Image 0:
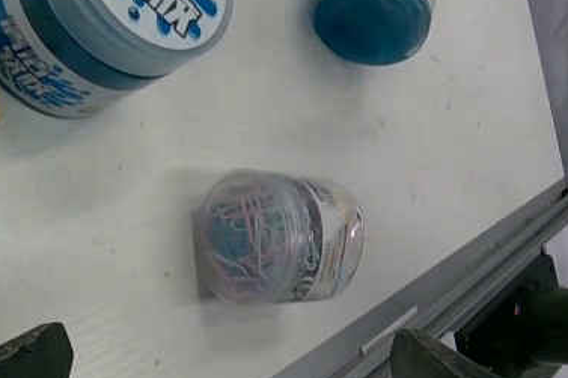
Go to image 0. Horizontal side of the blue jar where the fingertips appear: left
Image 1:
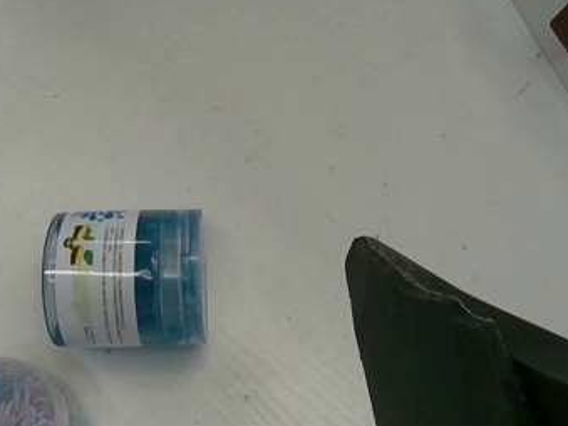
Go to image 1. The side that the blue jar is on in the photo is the left.
